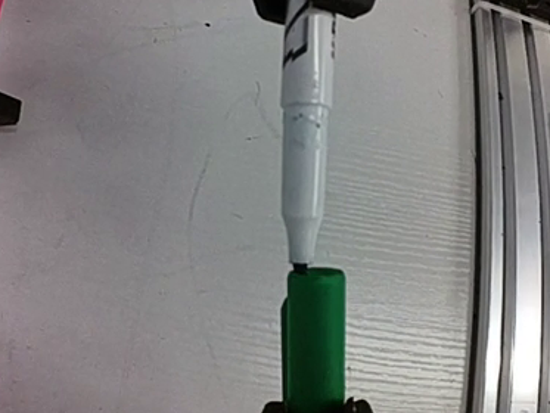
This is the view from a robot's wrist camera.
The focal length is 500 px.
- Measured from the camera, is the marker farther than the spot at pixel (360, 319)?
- No.
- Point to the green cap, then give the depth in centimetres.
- (314, 348), 8.8 cm
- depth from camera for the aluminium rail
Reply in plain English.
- Roughly 28.4 cm from the viewpoint.
